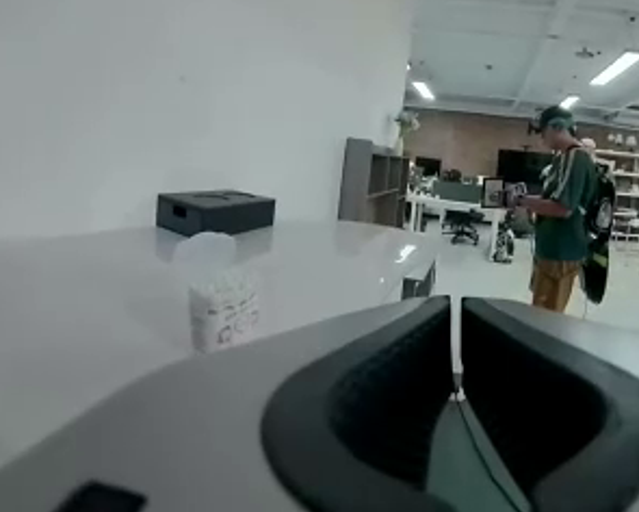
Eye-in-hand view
depth difference (the spot at (243,61) farther than the spot at (152,137)) (centimetres):
14
depth separation the spot at (209,90) to the spot at (432,142) (centimetres):
322
closer to viewer the spot at (148,85) vs the spot at (248,311):
spot at (248,311)
the spot at (477,14) camera distance (centimetres):
229
real distance the spot at (243,61) to the spot at (209,90) (centimetres):
15
distance from the spot at (432,142) to the spot at (152,137) (centimetres):
395
the spot at (148,85) → the spot at (248,311) length (centimetres):
54
